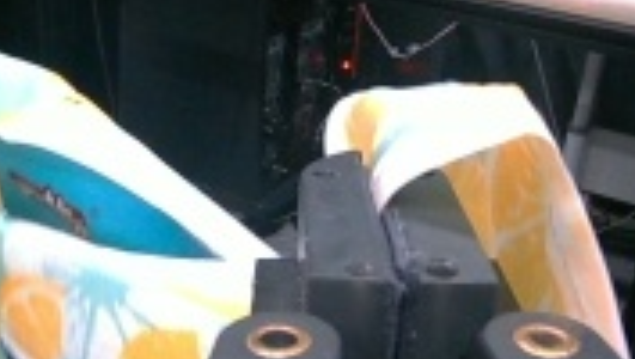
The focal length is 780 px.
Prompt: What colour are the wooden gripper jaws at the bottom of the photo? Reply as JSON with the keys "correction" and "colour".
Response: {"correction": "The gripper jaws do not look wooden; they look like smooth, dark plastic or rubber.", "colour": "black"}

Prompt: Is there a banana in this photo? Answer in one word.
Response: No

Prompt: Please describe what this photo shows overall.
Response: Black gripper jaws are in the foreground, holding a light, flexible material printed with orange fruit-like shapes. More of the patterned material, with a teal area, is on the left. The background is mostly dark, with some equipment and thin wires.

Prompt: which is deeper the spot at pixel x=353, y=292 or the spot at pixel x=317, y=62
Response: The spot at pixel x=317, y=62 lies farther out.

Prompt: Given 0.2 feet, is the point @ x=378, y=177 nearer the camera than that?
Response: No

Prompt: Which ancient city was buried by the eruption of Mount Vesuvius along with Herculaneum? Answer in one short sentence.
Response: Pompeii was buried by the eruption in AD 79.

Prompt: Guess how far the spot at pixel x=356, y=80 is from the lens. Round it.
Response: The camera is 7 feet from the spot at pixel x=356, y=80.

